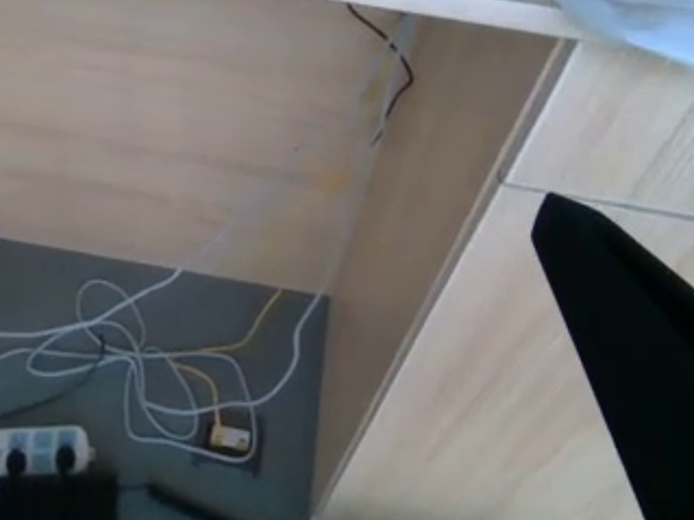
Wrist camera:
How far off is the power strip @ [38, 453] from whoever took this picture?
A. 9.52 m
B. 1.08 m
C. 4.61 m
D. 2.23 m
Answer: B
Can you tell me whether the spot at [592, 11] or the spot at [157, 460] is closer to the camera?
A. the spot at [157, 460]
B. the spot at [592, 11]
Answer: B
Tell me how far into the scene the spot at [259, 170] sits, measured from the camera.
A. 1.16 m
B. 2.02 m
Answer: A
